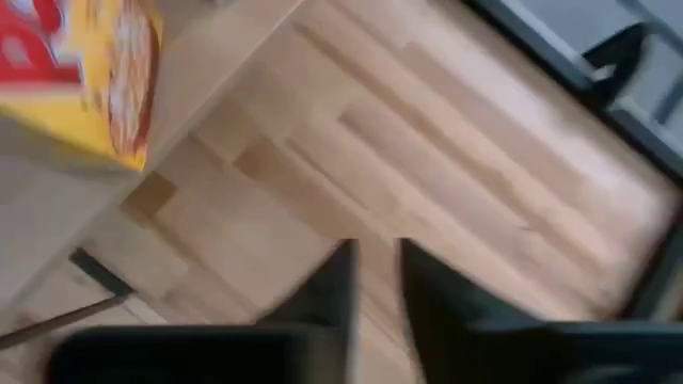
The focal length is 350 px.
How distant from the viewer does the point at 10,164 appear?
5.77 inches

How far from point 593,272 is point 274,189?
32.2 cm

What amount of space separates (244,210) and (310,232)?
6.0 centimetres

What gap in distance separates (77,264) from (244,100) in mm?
193

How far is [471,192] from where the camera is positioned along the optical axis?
0.334 meters

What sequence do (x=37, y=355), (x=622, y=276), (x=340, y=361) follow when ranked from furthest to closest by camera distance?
(x=622, y=276) → (x=37, y=355) → (x=340, y=361)

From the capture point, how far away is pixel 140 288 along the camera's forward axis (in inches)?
11.12

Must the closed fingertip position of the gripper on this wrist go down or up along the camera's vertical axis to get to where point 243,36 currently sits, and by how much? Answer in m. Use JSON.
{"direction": "up", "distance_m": 0.095}

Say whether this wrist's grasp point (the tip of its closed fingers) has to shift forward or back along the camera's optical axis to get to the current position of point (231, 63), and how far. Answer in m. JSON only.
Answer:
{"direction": "forward", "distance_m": 0.057}

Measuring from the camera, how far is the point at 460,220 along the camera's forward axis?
32.9cm

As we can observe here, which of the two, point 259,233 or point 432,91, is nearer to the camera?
point 259,233

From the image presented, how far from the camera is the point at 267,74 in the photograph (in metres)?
0.321

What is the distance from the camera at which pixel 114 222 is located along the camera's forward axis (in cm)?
28.6

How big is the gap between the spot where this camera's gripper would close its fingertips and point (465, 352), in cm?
5.5

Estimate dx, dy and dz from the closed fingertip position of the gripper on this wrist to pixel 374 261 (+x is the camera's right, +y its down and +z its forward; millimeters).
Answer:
(13, 45, 204)

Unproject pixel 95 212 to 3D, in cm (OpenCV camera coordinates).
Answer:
(-11.0, 0.9, 14.9)

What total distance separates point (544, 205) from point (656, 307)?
0.142 m

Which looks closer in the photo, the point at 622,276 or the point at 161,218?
the point at 161,218

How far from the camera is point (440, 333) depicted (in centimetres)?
6.6

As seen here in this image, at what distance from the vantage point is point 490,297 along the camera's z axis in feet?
0.224

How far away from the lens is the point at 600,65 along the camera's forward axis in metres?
0.359

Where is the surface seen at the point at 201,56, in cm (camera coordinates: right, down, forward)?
(-7.0, -6.5, 16.4)

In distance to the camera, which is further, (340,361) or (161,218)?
(161,218)

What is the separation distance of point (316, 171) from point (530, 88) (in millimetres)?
241

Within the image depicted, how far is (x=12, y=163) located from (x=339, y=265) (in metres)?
0.158

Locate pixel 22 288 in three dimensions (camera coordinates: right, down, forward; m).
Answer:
(-0.135, 0.040, 0.142)

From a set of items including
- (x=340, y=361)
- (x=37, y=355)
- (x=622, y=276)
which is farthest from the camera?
(x=622, y=276)
